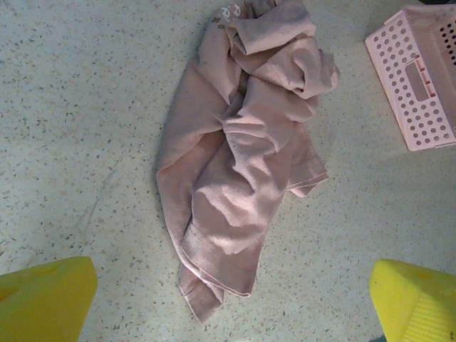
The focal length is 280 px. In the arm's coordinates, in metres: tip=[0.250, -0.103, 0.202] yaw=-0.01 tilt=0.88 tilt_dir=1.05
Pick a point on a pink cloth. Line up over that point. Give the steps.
Pink cloth: pixel (238, 149)
Spot straight below the gripper: (126, 254)
Error right in the picture ≈ 0.086 m
Error up in the picture ≈ 0.101 m
Picture right, in the arm's axes = (cos(yaw), sin(yaw)) = (cos(-0.01), sin(-0.01)) = (1.000, -0.010)
Picture up, in the arm's axes = (-sin(yaw), cos(yaw)) = (0.010, 1.000)
Move = error right · picture right + error up · picture up = 0.086 · (1.000, -0.010) + 0.101 · (0.010, 1.000) = (0.087, 0.100) m
Target = tip + move = (0.250, -0.103) + (0.087, 0.100) = (0.337, -0.003) m
Length of the move = √(0.087² + 0.100²) = 0.133 m
Lined up before the move (within 0.02 m)? 0.133 ≥ 0.02, so no
